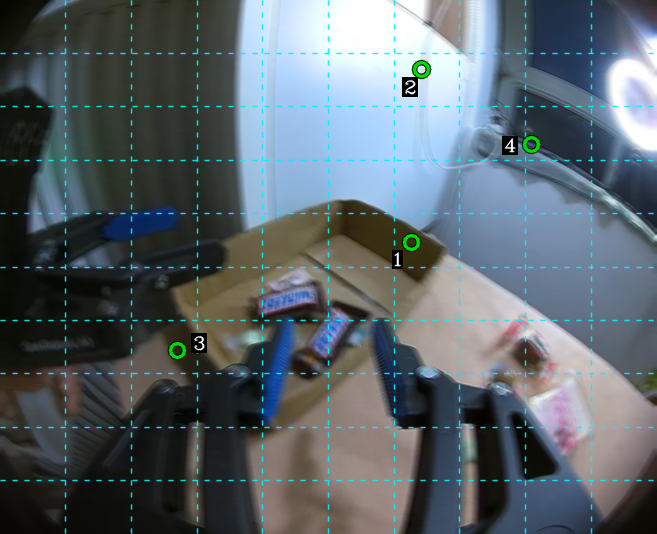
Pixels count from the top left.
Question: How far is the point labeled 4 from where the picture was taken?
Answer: Maybe 37.1 inches.

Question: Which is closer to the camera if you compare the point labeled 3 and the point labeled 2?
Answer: The point labeled 3 is nearer.

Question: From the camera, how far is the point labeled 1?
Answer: The camera is 11.9 inches from the point labeled 1.

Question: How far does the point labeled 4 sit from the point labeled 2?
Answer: approx 45.3 inches

